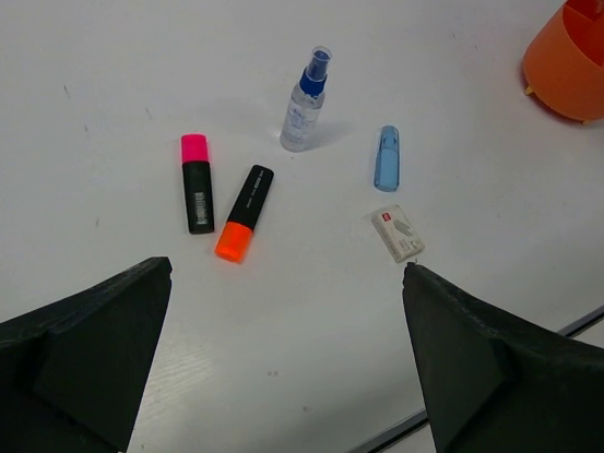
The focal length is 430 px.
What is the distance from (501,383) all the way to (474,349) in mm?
12

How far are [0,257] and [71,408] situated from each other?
34.8cm

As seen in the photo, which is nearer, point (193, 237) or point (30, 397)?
point (30, 397)

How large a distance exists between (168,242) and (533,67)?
0.510 metres

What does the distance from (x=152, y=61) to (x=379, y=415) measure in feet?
1.428

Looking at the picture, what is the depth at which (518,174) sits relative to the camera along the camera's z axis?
1.711 feet

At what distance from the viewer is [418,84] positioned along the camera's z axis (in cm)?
54.8

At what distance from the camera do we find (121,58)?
1.545 feet

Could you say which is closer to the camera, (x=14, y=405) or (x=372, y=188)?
(x=14, y=405)

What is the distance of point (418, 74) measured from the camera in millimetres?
555

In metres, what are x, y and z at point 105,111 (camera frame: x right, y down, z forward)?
(-0.204, -0.119, 0.440)

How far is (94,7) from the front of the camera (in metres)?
0.491

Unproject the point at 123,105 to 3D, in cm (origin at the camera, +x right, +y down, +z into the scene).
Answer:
(-18.7, -12.8, 44.8)

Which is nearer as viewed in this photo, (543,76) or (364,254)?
(364,254)

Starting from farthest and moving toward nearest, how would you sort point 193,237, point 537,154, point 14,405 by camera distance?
point 537,154, point 193,237, point 14,405

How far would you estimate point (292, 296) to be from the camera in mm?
404

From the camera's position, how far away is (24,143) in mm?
409

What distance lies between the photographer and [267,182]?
43.3 centimetres

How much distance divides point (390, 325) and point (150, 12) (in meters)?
0.449

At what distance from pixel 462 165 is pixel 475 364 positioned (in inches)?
18.19

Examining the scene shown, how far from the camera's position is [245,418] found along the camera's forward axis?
35.4 cm

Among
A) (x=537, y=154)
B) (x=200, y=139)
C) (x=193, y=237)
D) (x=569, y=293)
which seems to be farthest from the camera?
(x=537, y=154)

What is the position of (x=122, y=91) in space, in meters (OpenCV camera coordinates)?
(-0.191, -0.145, 0.454)
